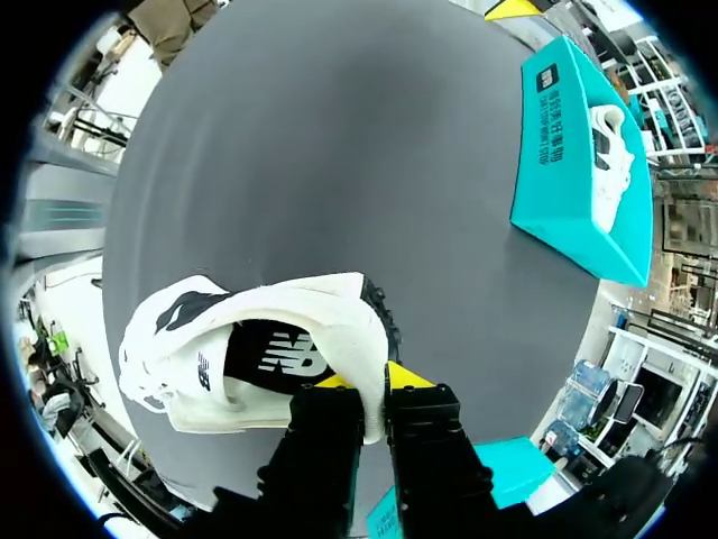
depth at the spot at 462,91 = 9.9 inches
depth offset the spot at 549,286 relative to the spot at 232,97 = 4.3 inches
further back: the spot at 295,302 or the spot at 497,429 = the spot at 497,429
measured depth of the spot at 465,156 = 10.5 inches
